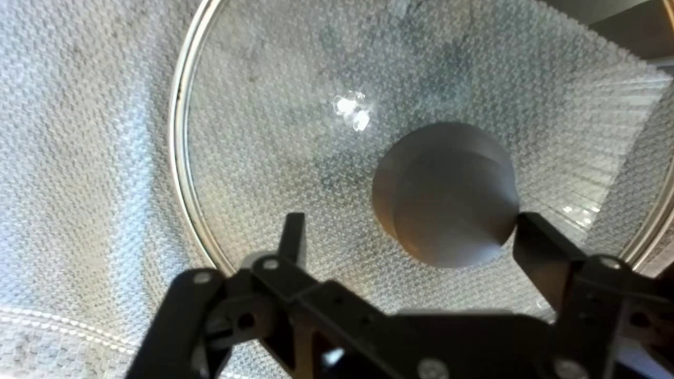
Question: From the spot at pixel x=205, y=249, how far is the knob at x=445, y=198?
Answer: 5.7 inches.

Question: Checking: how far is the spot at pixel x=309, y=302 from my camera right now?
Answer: 3.6 inches.

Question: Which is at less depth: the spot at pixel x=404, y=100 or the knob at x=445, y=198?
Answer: The knob at x=445, y=198.

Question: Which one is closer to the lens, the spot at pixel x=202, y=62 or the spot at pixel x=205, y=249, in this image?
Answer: The spot at pixel x=202, y=62.

